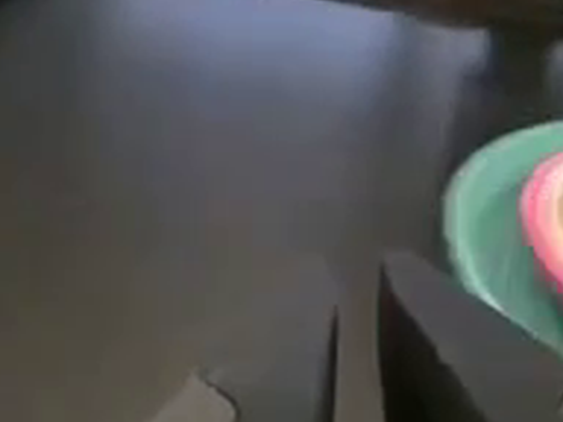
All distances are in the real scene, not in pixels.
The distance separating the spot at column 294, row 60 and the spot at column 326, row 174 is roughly 14 cm.
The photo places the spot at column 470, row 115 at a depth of 53 cm.
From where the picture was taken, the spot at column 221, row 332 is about 35 cm away.
